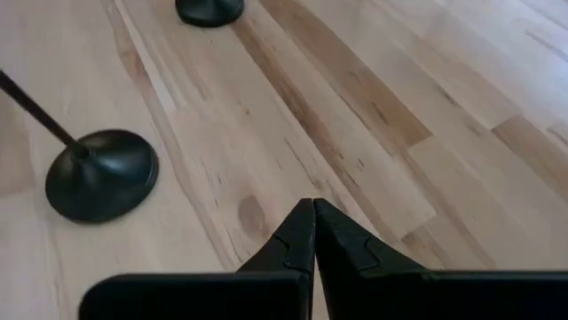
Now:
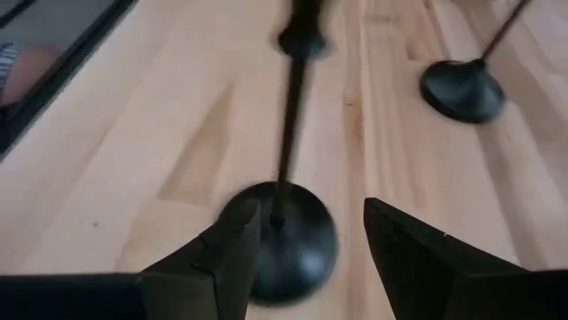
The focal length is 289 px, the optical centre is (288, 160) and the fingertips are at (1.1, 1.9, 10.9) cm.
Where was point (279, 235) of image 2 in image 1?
[88, 163]
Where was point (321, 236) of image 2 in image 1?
[135, 154]
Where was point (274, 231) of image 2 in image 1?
[83, 161]
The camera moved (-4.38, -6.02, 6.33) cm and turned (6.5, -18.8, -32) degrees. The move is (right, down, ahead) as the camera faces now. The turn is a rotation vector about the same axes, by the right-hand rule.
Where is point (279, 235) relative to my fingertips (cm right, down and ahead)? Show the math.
In image 1: (88, 163)
Lens distortion: small
Corrected for the turn = (88, 163) rotated by (-6.5, 18.8, 32) degrees = (218, 124)
Shift in y = 124 - 235 = -111 px
Pixels from centre = 124 - 160 = -36 px
Depth = (focal length * move down - pixels from centre * move ahead) / shift = (289 * (-6.02) - (-36) * 6.33) / (-111) = (-1739.78 - (-227.88)) / (-111) = -1511.9 / (-111) = 13.6 cm
Right of the camera = (x - centre x) * depth / focal length = (279 - 288) * 13.6 / 289 = -0.4 cm
Down from the camera = (y - centre y) * depth / focal length = (235 - 160) * 13.6 / 289 = 3.5 cm
From the fingertips = (right, down, depth) - fingertips = (-0.4, 3.5, 13.6) - (1.1, 1.9, 10.9) = (-1.5, 1.6, 2.7) cm
Between the fingers? no
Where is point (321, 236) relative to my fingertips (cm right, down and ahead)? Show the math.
In image 1: (135, 154)
Lens distortion: small
Corrected for the turn = (135, 154) rotated by (-6.5, 18.8, 32) degrees = (253, 137)
Shift in y = 137 - 236 = -99 px
Pixels from centre = 137 - 160 = -23 px
Depth = (focal length * move down - pixels from centre * move ahead) / shift = (289 * (-6.02) - (-23) * 6.33) / (-99) = (-1739.78 - (-145.59)) / (-99) = -1594.19 / (-99) = 16.1 cm
Right of the camera = (x - centre x) * depth / focal length = (321 - 288) * 16.1 / 289 = 1.8 cm
Down from the camera = (y - centre y) * depth / focal length = (236 - 160) * 16.1 / 289 = 4.2 cm
From the fingertips = (right, down, depth) - fingertips = (1.8, 4.2, 16.1) - (1.1, 1.9, 10.9) = (0.7, 2.3, 5.2) cm
Between the fingers? no
